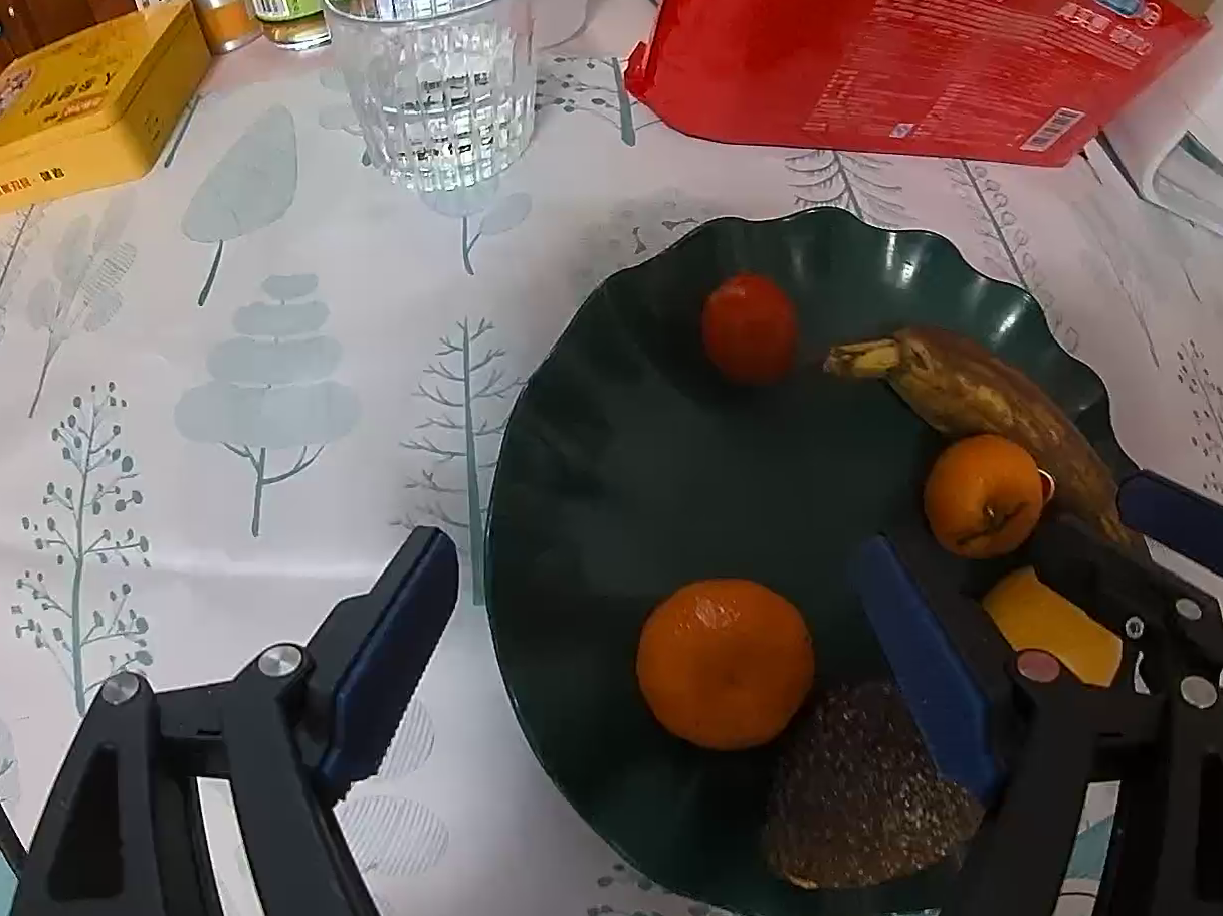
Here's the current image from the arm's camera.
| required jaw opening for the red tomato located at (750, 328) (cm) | 3.0 |
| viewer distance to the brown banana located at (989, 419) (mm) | 185 |
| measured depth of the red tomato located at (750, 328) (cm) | 18.5 |
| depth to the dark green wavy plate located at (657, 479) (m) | 0.188 |
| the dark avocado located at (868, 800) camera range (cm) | 11.0 |
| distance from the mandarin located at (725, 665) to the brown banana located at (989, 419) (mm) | 120 |
